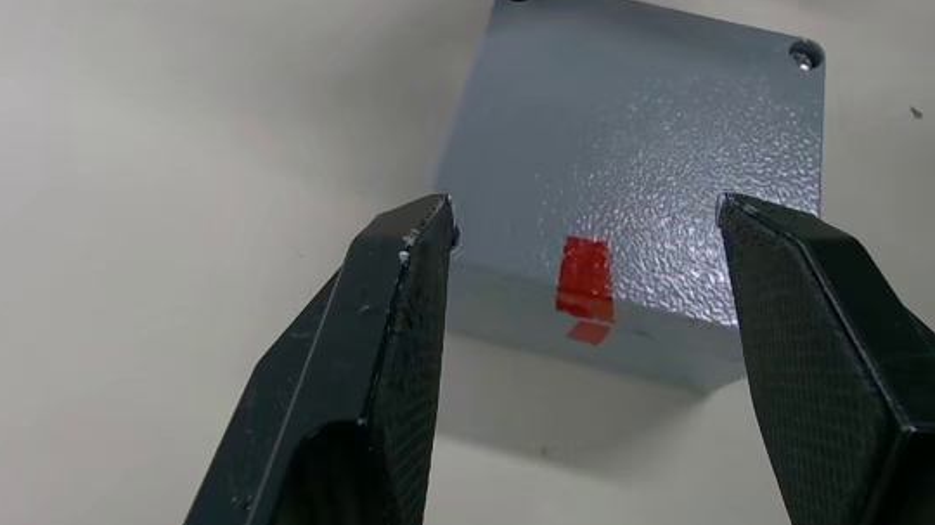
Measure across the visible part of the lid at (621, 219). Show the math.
Actual size ≈ 8.2 cm
Edges: (586, 364), (673, 11)
Size in pixels = √((673 - 586)² + (364 - 11)²) = 364 px
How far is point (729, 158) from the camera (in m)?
0.135
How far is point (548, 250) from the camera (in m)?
0.123
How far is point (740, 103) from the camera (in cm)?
14.1
